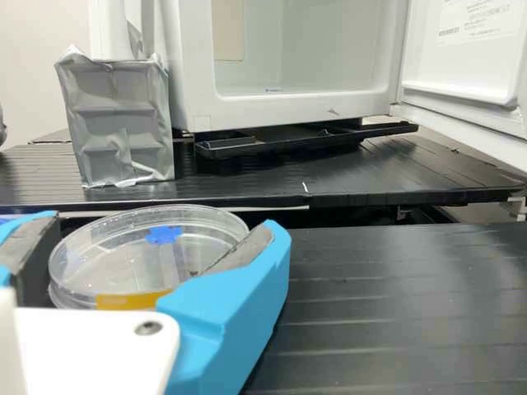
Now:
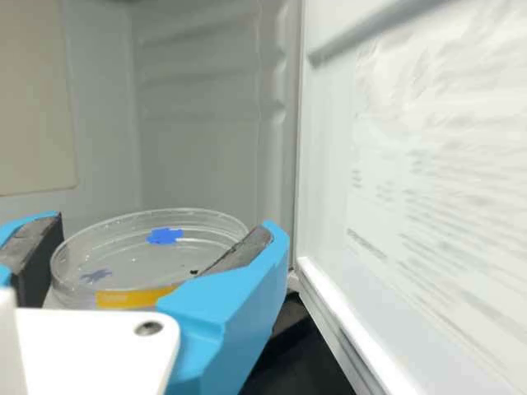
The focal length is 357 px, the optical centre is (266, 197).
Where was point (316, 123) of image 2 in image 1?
out of view
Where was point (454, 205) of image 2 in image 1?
out of view
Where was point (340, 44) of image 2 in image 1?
out of view
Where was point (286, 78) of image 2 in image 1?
out of view
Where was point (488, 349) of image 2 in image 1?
[509, 53]
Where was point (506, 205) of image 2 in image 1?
out of view
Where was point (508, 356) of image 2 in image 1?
[517, 51]
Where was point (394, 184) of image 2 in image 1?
out of view
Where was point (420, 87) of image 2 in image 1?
out of view
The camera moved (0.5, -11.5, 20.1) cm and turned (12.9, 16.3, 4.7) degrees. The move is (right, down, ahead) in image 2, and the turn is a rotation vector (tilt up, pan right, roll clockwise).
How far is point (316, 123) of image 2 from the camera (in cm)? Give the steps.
Same point in image 1: out of view, so can't triangulate
Depth by eye ≈ 28.9 cm
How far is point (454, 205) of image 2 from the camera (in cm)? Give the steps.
Same point in image 1: out of view, so can't triangulate
Depth by eye ≈ 15.2 cm
